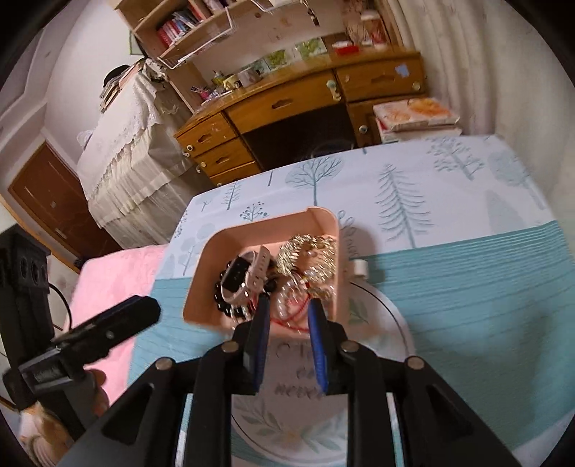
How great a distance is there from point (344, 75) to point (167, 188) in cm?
109.3

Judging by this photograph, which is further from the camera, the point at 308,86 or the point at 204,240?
the point at 308,86

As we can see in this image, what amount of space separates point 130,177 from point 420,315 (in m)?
1.54

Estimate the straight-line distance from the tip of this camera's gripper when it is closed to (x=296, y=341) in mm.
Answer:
85

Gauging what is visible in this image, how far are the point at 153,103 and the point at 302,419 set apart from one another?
139.9 cm

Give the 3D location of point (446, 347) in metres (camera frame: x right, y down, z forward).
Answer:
(0.136, 0.086, 0.137)

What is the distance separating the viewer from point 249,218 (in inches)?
13.38

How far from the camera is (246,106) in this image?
778mm

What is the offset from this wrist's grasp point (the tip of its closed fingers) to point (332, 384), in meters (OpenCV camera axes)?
(0.014, 0.012, -0.063)

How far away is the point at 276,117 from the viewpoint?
0.81 m

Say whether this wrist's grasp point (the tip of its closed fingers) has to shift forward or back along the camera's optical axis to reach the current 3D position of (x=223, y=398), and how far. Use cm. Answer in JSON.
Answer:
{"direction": "back", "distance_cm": 7.7}

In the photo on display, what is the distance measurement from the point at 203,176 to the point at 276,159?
467mm

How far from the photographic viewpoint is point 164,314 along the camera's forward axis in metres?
0.31

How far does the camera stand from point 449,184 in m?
0.22

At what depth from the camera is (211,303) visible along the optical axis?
263 mm

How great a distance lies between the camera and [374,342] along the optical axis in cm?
17.1

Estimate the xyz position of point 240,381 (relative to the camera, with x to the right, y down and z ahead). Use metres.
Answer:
(-0.017, 0.047, 0.066)

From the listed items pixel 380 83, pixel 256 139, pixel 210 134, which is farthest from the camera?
pixel 256 139

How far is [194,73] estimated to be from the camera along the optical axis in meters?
0.98

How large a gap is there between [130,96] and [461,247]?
1.52m

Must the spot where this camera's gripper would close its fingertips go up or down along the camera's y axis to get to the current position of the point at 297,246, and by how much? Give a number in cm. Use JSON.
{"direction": "up", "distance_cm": 3.8}

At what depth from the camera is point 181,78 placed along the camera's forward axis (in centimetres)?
89.7

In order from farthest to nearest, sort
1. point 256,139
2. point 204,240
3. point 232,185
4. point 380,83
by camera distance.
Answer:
point 256,139 > point 380,83 > point 232,185 > point 204,240

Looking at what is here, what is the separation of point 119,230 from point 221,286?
205.5cm

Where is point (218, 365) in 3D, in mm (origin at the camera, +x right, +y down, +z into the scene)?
(-24, 41, 66)

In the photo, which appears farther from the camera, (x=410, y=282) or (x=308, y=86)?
(x=308, y=86)

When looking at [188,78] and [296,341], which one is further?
[188,78]
